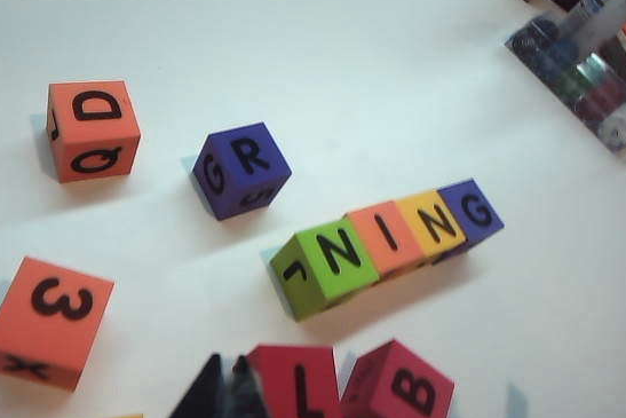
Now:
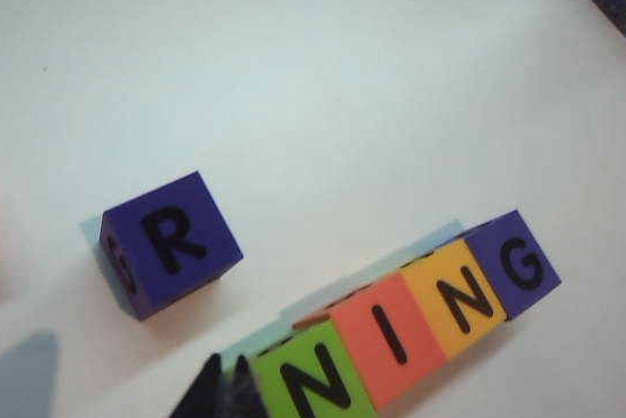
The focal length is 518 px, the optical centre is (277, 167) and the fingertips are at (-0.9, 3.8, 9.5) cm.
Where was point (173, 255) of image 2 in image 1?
[249, 164]
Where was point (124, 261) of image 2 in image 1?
[218, 167]
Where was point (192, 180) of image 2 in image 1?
[260, 126]
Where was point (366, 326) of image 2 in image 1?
[371, 225]
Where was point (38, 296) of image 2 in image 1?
[155, 196]
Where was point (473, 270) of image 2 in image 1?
[442, 208]
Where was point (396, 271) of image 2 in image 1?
[390, 200]
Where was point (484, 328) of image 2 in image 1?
[450, 242]
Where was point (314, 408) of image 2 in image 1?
[337, 262]
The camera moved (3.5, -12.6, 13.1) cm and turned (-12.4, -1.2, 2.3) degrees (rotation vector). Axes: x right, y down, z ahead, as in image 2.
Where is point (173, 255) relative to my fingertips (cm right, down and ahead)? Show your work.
In image 1: (249, 164)
Lens distortion: small
With the camera's turn undone = (249, 164) rotated by (12.4, 1.2, -2.3) degrees = (257, 51)
Shift in y = 51 − 255 = -204 px
Pixels from centre = 51 − 167 = -116 px
Depth = (focal length × move down − pixels from centre × move ahead) ÷ shift = (518 × (-12.6) − (-116) × 13.1) ÷ (-204) = (-6526.8 − (-1519.6)) ÷ (-204) = -5007.2 ÷ (-204) = 24.5 cm
Right of the camera = (x − centre x) × depth ÷ focal length = (173 − 277) × 24.5 ÷ 518 = -4.9 cm
Down from the camera = (y − centre y) × depth ÷ focal length = (255 − 167) × 24.5 ÷ 518 = 4.2 cm
Offset = (right, down, depth) − fingertips = (-4.9, 4.2, 24.5) − (-0.9, 3.8, 9.5) = (-4.0, 0.4, 15.0) cm
Would closing now pinch that exact spot? no
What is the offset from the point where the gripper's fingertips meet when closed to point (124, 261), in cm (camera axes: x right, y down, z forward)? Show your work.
In image 1: (218, 167)
Lens distortion: small
With the camera's turn undone = (218, 167) rotated by (12.4, 1.2, -2.3) degrees = (226, 55)
Shift in y = 55 − 261 = -206 px
Pixels from centre = 55 − 167 = -112 px
Depth = (focal length × move down − pixels from centre × move ahead) ÷ shift = (518 × (-12.6) − (-112) × 13.1) ÷ (-206) = (-6526.8 − (-1467.2)) ÷ (-206) = -5059.6 ÷ (-206) = 24.6 cm
Right of the camera = (x − centre x) × depth ÷ focal length = (124 − 277) × 24.6 ÷ 518 = -7.3 cm
Down from the camera = (y − centre y) × depth ÷ focal length = (261 − 167) × 24.6 ÷ 518 = 4.5 cm
Offset = (right, down, depth) − fingertips = (-7.3, 4.5, 24.6) − (-0.9, 3.8, 9.5) = (-6.4, 0.7, 15.1) cm
Would closing now pinch that exact spot? no
